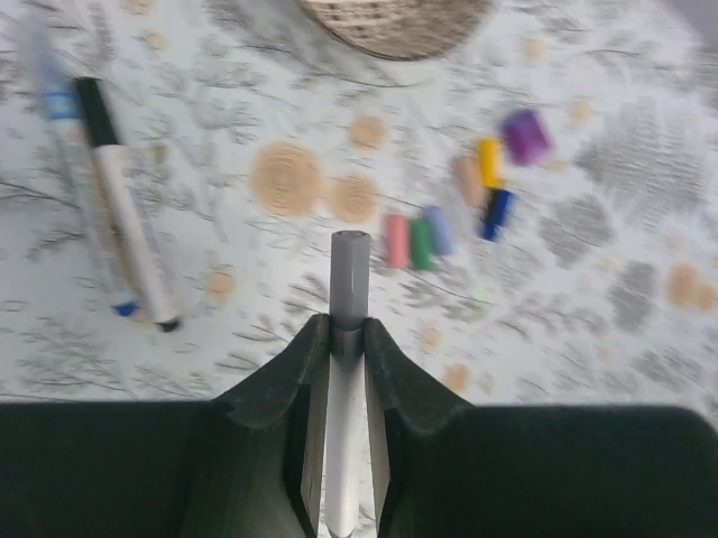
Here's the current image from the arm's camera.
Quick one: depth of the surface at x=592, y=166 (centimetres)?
~32.0 centimetres
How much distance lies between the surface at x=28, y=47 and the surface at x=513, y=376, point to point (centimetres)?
~33.8 centimetres
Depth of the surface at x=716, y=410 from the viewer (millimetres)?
~425 millimetres
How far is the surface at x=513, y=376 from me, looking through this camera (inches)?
~12.6 inches
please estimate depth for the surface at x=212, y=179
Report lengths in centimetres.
~22.5 centimetres
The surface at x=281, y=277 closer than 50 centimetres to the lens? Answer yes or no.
yes
